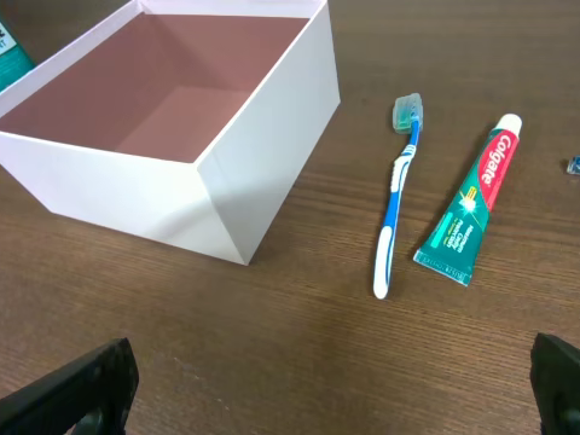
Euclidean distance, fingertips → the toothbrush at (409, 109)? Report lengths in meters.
about 0.271 m
